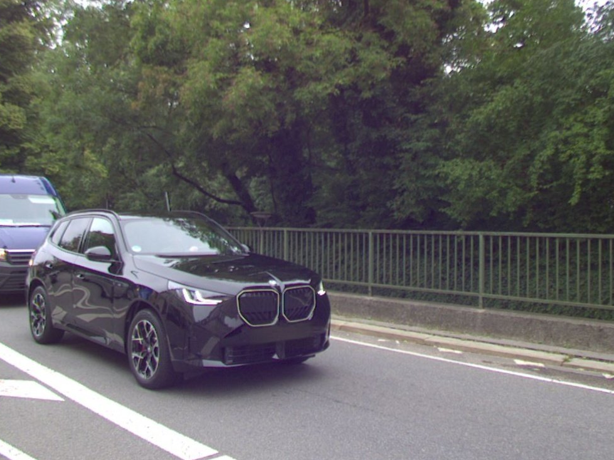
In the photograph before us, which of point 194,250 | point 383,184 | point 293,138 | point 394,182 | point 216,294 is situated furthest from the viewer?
point 293,138

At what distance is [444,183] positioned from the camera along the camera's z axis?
48.4 feet

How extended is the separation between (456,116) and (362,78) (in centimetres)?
322

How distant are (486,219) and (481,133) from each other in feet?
6.37

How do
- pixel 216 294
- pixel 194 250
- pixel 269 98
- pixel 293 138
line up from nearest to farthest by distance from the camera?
pixel 216 294
pixel 194 250
pixel 269 98
pixel 293 138

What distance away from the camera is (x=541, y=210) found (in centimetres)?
1403

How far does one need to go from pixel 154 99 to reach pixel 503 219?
32.7 ft

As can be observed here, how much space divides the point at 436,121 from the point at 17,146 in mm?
26731

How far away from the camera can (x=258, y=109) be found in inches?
509

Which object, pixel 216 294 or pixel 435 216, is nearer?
pixel 216 294

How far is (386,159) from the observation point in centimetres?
1562

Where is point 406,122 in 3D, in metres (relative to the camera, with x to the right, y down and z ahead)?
(2.74, -2.91, 17.48)

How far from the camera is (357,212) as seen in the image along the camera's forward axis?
18688 mm

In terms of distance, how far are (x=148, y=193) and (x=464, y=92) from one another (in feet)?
177

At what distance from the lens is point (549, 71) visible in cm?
1221

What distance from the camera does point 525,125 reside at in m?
14.3

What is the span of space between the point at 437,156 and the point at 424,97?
6.77ft

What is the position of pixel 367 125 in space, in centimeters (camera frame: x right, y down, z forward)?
(152, -258, 1580)

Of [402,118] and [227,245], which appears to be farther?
[402,118]

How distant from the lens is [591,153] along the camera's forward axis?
11711 mm

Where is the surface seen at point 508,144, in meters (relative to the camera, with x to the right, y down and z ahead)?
(5.24, -2.17, 16.49)

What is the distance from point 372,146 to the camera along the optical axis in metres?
16.2

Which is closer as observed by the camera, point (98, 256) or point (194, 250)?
point (98, 256)
